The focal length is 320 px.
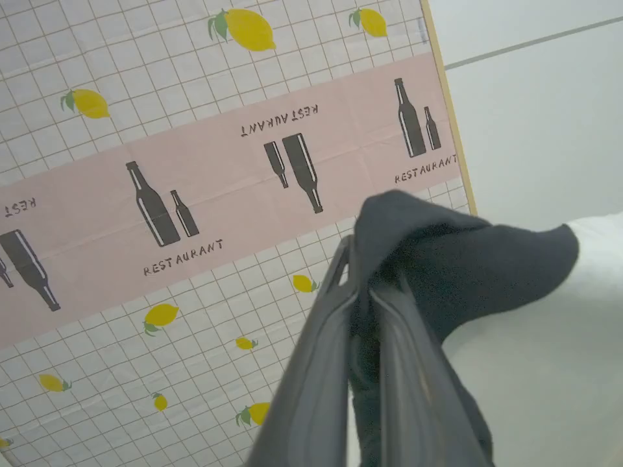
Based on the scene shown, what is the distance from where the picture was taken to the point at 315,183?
751 millimetres

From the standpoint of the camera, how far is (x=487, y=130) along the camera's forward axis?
98.5cm

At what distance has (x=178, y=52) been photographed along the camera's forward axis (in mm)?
657

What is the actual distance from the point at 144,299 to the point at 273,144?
45.3cm

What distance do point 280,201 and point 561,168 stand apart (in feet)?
3.41

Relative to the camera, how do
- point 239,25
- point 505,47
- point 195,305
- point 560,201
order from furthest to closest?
1. point 560,201
2. point 505,47
3. point 195,305
4. point 239,25

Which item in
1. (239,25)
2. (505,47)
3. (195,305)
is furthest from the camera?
(505,47)

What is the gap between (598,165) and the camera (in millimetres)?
1072

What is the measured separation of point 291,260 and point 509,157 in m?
0.83

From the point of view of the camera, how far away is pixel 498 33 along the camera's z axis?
36.35 inches

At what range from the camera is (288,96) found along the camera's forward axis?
27.58 inches

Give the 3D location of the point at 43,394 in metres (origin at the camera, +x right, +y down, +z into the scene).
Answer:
(-0.609, 0.367, 0.781)

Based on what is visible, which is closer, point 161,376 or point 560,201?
point 161,376

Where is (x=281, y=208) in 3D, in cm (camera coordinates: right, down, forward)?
(-7.0, -6.0, 75.5)

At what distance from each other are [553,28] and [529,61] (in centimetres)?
14.9

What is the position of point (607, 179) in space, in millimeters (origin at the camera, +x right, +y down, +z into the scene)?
(1155, -208, 1090)

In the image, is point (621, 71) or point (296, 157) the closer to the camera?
point (296, 157)

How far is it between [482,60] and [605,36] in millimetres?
537

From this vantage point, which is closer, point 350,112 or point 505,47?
point 350,112

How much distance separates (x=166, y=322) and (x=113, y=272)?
0.518 ft

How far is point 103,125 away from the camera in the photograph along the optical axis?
0.67 metres

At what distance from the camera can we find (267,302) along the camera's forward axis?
2.627 feet

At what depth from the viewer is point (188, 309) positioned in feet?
2.56
